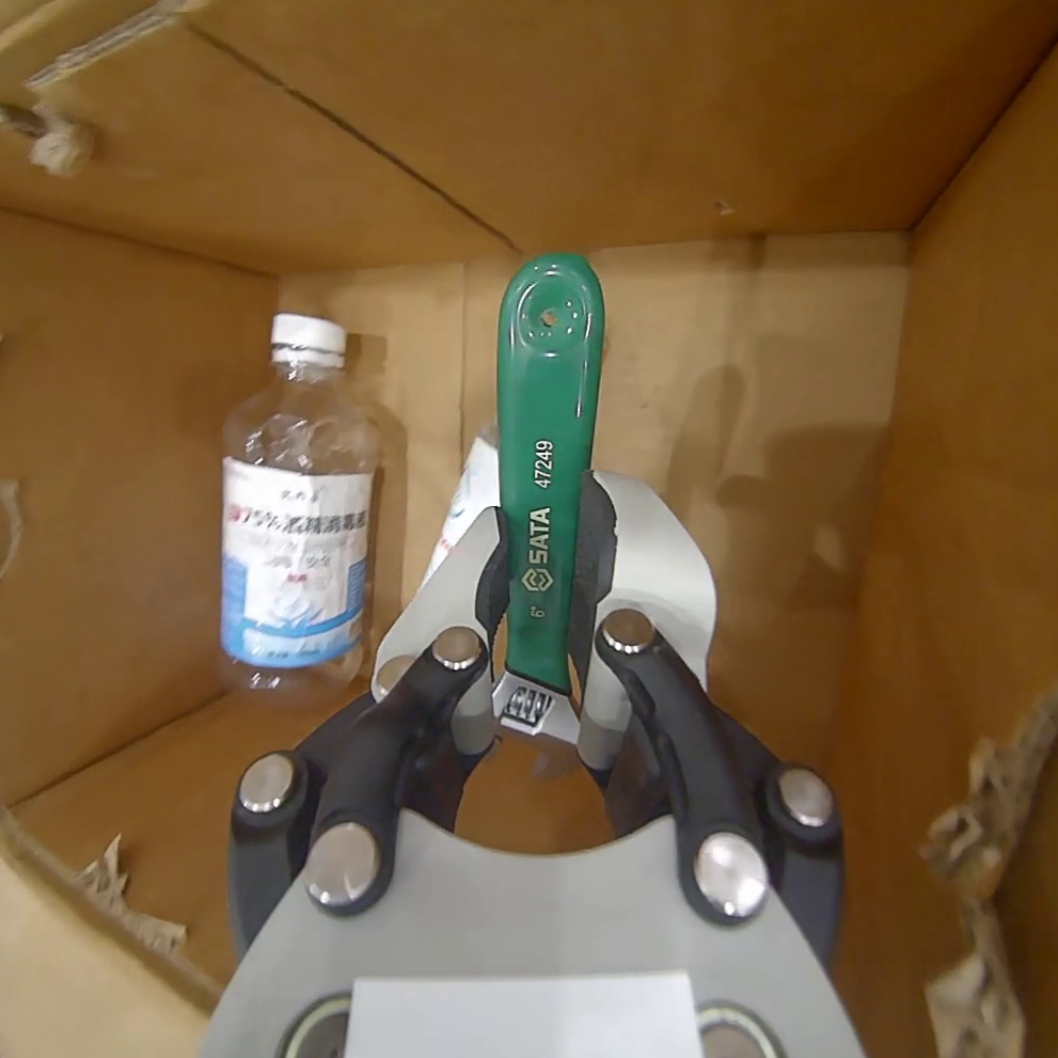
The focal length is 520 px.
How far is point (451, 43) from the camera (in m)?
0.089
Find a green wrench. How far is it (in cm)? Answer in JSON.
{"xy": [550, 379], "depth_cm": 10.8}
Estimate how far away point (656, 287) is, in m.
0.195
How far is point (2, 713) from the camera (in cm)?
17.9
